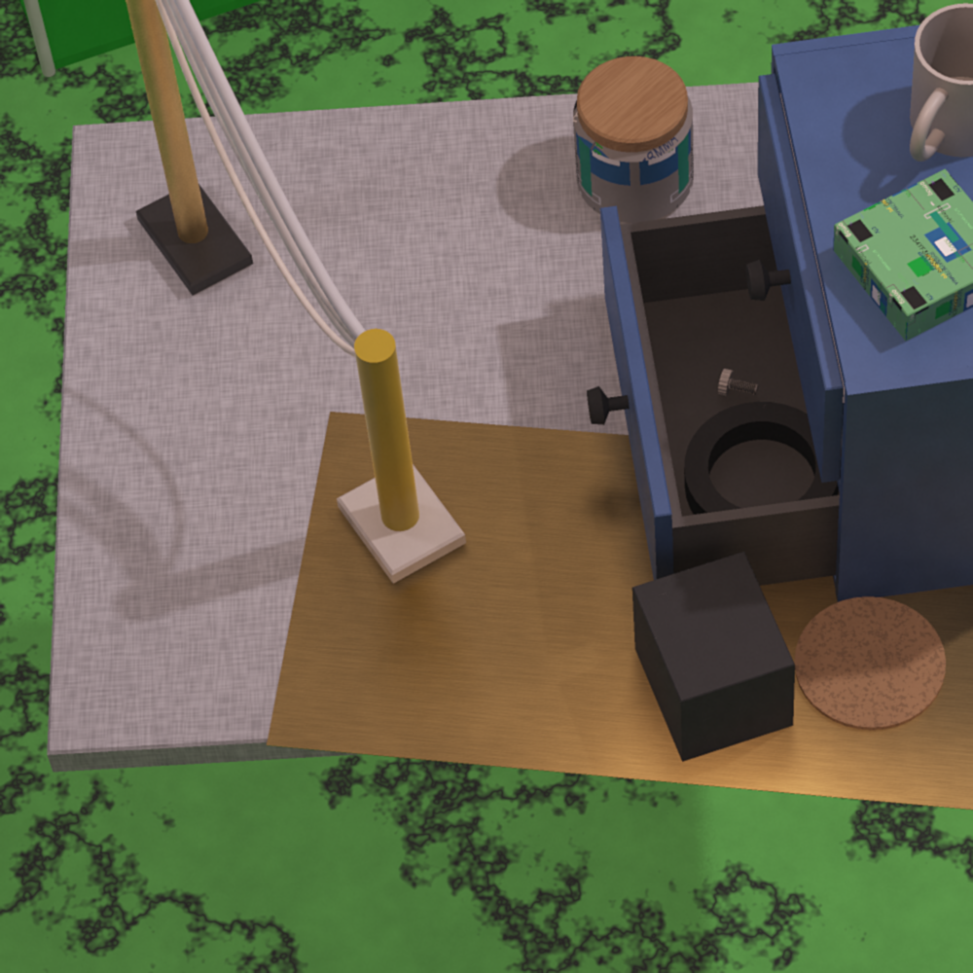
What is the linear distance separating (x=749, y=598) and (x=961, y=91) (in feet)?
1.20

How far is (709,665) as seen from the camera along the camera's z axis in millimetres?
2322

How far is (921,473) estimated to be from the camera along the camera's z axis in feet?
7.58

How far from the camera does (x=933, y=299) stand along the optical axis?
222.4 cm

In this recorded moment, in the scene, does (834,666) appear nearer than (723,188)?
Yes

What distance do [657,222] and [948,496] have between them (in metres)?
0.32

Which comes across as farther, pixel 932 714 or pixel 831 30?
pixel 831 30

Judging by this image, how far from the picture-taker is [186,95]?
3.79 m

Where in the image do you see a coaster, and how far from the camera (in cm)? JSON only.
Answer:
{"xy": [870, 663], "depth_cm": 240.8}

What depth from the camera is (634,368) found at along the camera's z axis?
2.41 metres

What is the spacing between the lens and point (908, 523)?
2363 millimetres

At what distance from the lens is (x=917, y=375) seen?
7.311 feet

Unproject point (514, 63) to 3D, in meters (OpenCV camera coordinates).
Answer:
(0.030, -0.459, 3.787)

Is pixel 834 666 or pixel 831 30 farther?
pixel 831 30

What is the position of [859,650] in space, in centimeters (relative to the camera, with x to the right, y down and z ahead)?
(25.8, 11.3, 241.4)

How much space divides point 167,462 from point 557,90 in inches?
52.31

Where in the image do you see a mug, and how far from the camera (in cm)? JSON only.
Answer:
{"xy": [943, 85], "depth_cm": 226.6}

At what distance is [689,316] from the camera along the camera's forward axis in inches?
100.98

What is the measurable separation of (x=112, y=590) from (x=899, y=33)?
67.6 cm
